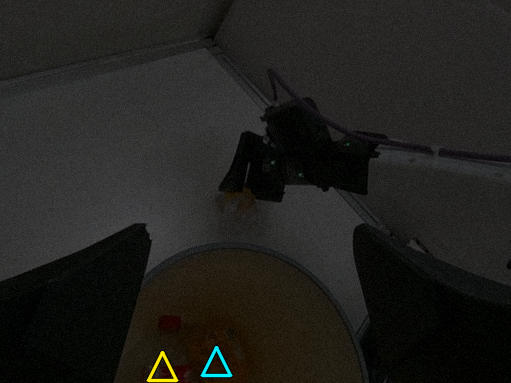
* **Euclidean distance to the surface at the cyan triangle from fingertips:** 14 in.
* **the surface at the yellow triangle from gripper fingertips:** 13 in.
